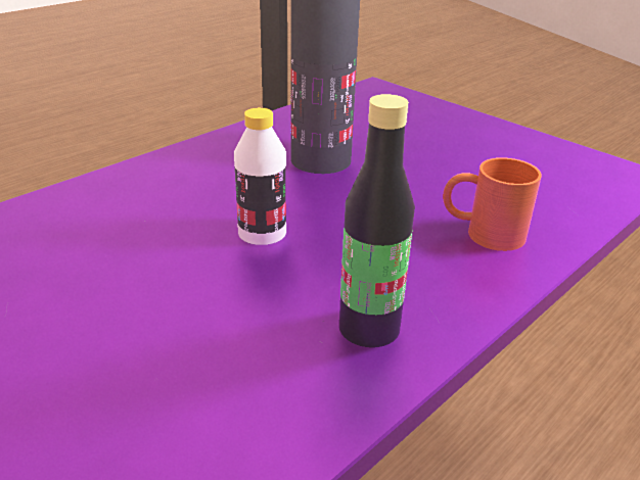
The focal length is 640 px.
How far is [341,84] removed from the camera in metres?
0.834

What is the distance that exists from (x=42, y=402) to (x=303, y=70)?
50.5 centimetres

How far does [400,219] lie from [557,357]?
4.531 feet

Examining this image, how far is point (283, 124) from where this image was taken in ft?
3.421

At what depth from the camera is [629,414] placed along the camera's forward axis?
62.04 inches

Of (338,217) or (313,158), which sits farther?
(313,158)

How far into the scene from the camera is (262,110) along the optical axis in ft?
2.269

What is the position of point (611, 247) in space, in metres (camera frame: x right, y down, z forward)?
(0.362, 0.009, 0.793)

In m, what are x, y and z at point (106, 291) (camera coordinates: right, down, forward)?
(-0.221, 0.053, 0.664)

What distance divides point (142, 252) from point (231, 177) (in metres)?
0.204

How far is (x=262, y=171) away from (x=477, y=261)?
26.3 cm

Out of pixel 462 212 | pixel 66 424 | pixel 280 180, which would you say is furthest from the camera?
pixel 462 212

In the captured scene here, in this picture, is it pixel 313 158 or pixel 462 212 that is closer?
pixel 462 212

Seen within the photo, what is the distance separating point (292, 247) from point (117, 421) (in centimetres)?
29.2

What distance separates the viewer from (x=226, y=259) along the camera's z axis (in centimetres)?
71.7

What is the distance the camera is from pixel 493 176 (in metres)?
0.763

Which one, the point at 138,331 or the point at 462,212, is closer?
the point at 138,331

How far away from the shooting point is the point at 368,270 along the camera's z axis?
554mm

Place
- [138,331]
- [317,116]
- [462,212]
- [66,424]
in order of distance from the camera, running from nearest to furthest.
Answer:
[66,424] → [138,331] → [462,212] → [317,116]

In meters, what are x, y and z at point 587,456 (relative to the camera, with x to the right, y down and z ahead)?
(0.613, 0.496, 1.467)

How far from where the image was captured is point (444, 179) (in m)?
0.893

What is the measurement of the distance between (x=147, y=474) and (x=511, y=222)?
0.466 meters

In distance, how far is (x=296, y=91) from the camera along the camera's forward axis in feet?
2.788
